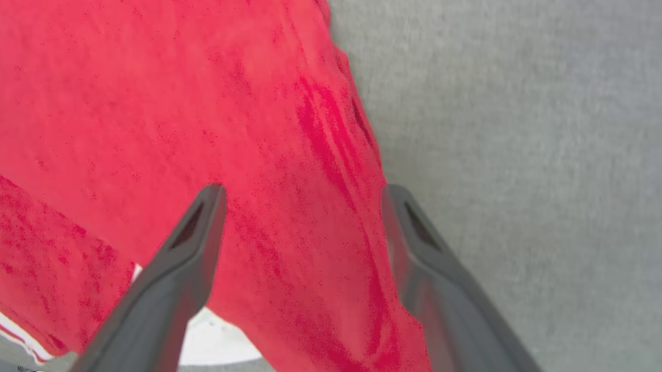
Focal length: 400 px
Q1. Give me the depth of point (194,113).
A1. I'd say 17.5 cm.

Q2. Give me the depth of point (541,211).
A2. I'd say 18.1 cm.

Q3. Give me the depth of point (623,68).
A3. I'd say 17.4 cm.

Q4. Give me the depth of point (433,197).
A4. I'd say 18.2 cm.

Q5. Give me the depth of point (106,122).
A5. I'd say 17.5 cm.

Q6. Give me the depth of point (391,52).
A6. I'd say 17.5 cm.

